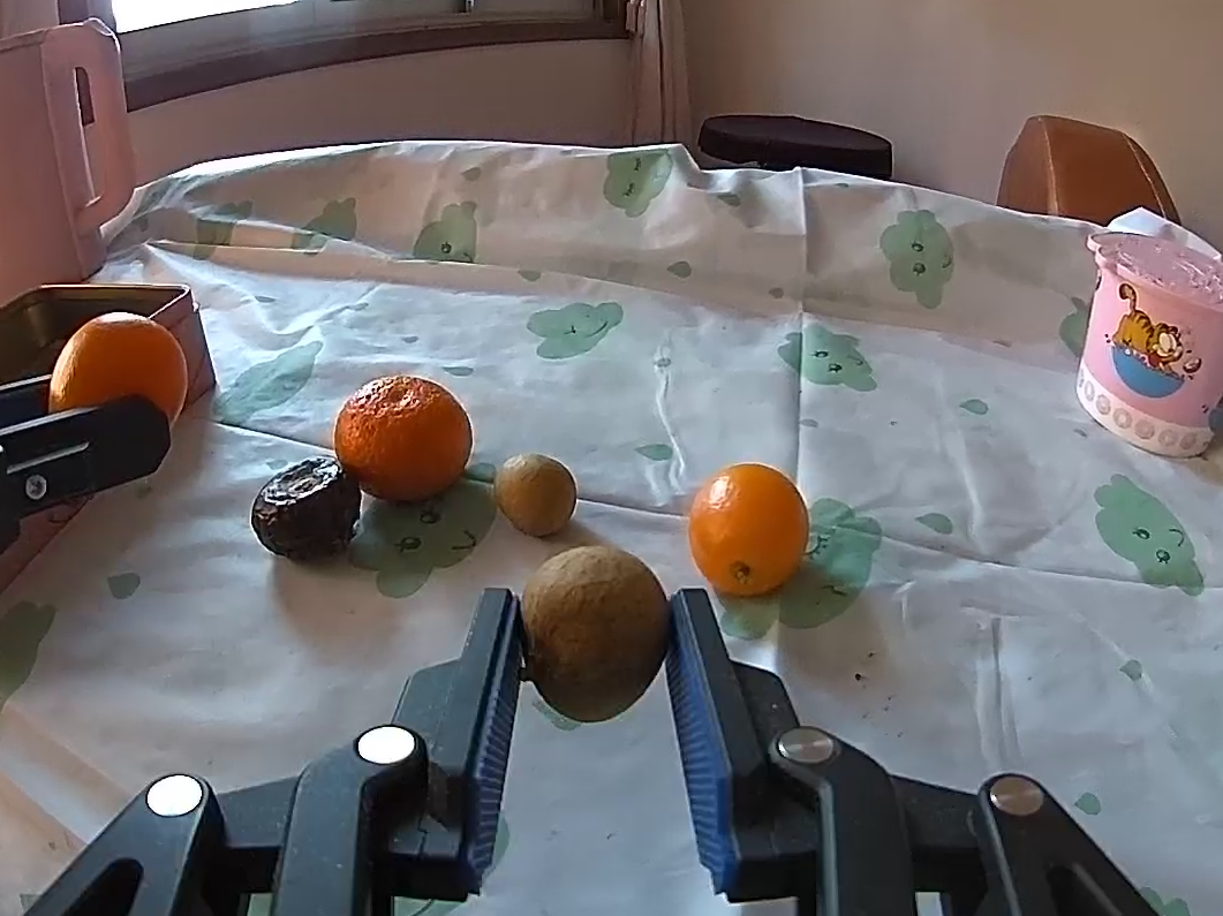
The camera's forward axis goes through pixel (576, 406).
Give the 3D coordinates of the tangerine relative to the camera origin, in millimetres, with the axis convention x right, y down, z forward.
(-58, 3, 222)
